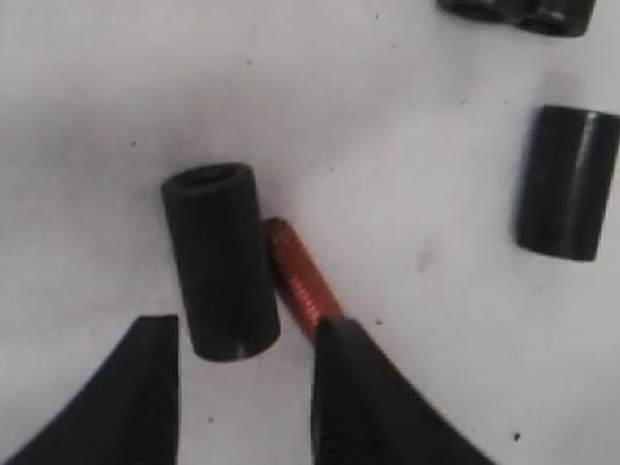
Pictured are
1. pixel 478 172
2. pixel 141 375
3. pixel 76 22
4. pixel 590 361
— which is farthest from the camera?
pixel 590 361

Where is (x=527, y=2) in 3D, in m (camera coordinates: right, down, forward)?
(0.045, -0.048, 0.165)

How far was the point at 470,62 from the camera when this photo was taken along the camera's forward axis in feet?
0.57

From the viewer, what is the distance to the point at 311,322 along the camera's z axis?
0.16 meters

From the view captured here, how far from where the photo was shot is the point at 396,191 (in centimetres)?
17.3

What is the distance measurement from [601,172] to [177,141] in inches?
3.80

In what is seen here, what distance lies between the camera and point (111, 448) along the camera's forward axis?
8.0 cm

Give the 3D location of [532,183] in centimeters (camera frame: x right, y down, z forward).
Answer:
(5.0, -1.1, 18.0)

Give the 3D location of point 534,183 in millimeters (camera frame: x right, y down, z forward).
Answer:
(50, -11, 180)

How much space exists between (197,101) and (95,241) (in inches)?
1.28

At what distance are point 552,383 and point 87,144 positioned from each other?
0.451 ft

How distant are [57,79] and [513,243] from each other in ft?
0.38

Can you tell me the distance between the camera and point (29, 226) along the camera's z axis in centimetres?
13.5

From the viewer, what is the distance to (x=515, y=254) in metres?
0.20

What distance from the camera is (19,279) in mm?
136

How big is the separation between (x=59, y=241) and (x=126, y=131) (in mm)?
23

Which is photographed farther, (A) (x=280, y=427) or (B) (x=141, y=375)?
(A) (x=280, y=427)

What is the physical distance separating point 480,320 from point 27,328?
107 millimetres

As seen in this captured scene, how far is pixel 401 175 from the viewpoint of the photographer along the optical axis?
0.17m

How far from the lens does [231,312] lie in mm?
142

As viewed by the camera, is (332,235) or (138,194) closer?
(138,194)

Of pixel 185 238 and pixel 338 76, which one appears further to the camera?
pixel 338 76

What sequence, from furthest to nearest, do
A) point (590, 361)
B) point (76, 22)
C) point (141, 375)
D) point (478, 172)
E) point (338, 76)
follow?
point (590, 361)
point (478, 172)
point (338, 76)
point (76, 22)
point (141, 375)
